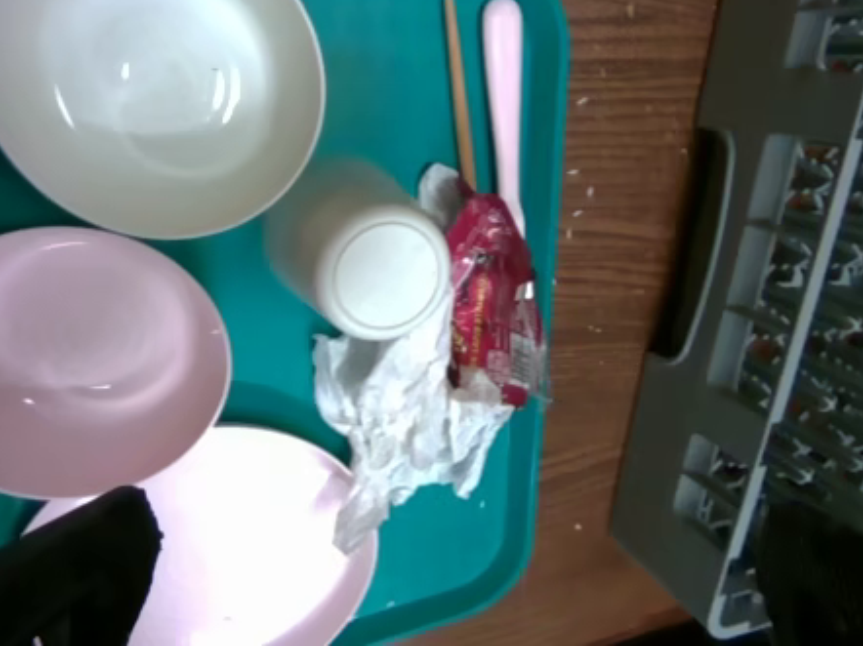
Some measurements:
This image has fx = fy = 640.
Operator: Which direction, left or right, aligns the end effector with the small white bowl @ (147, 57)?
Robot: left
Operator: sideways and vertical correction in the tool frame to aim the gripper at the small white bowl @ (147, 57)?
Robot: 12.9 centimetres to the left / 4.6 centimetres up
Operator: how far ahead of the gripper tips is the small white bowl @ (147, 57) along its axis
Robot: 20.8 centimetres
